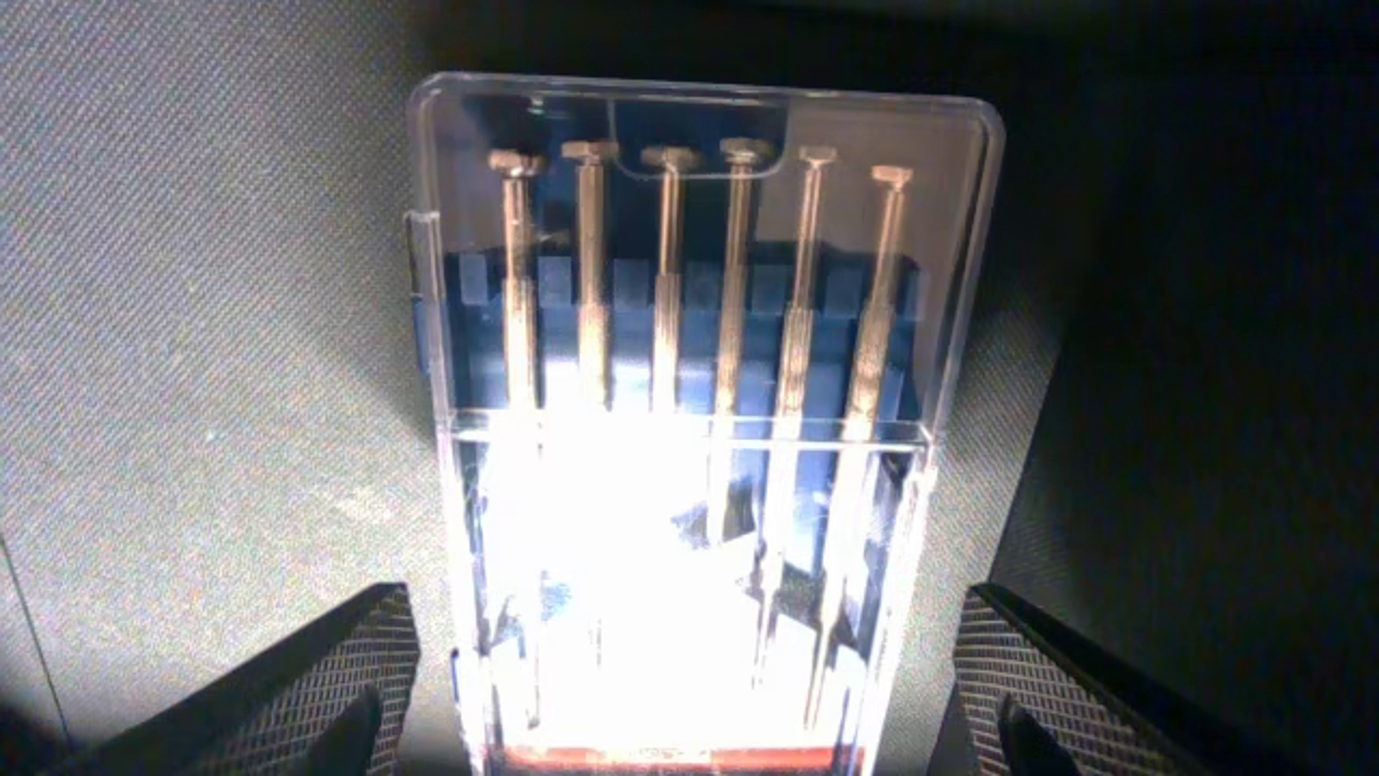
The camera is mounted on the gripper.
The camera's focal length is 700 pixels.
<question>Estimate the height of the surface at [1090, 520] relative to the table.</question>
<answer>Approximately 0.019 m.</answer>
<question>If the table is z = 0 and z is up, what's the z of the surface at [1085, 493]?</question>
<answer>Approximately 0.016 m.</answer>
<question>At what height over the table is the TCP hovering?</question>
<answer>Approximately 0.030 m.</answer>
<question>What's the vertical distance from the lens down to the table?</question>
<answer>Approximately 0.104 m.</answer>
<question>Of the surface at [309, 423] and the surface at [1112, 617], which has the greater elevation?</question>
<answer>The surface at [1112, 617].</answer>
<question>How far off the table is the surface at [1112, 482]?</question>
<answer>Approximately 0.020 m.</answer>
